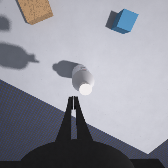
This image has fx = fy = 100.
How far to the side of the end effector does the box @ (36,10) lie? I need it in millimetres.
Left by 111mm.
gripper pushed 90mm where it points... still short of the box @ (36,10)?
Yes.
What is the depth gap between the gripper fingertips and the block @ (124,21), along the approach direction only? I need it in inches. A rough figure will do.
8in.
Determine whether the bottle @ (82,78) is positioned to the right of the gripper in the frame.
Yes.
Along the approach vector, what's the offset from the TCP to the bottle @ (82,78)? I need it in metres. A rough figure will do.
0.09m.
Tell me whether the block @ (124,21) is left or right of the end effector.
Right.
